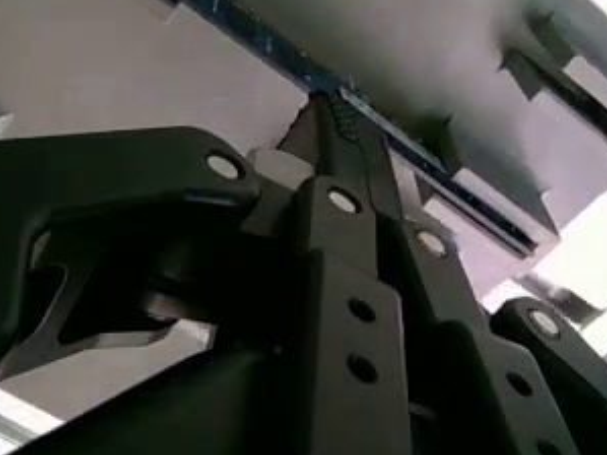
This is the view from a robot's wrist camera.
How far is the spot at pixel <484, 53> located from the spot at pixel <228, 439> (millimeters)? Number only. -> 149
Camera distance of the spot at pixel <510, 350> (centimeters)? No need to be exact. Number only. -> 11
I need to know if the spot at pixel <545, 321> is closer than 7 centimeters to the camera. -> no
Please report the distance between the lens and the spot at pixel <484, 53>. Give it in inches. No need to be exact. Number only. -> 8
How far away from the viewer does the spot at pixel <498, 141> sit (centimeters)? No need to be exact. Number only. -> 22
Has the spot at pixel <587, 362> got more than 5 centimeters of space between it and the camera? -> yes
